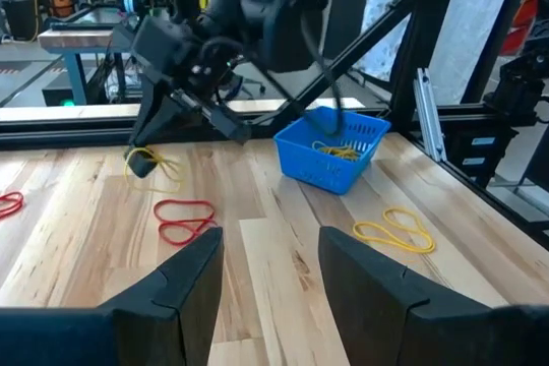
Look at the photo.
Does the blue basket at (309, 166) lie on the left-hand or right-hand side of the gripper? right
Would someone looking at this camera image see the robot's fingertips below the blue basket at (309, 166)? yes
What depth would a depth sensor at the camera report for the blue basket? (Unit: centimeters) 41.6
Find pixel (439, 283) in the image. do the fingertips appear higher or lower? higher
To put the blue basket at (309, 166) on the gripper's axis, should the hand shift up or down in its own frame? down
